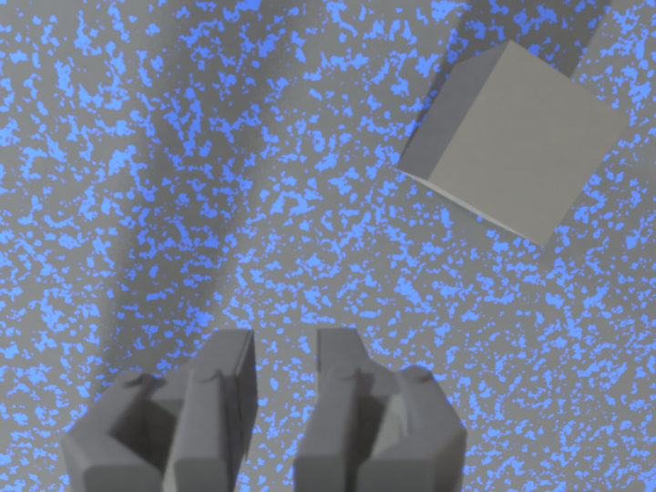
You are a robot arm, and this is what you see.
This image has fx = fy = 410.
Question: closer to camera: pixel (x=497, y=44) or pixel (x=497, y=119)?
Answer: pixel (x=497, y=119)

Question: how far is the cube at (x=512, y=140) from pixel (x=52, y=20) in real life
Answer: about 20.8 centimeters

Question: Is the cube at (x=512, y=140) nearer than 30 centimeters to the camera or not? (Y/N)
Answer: Y

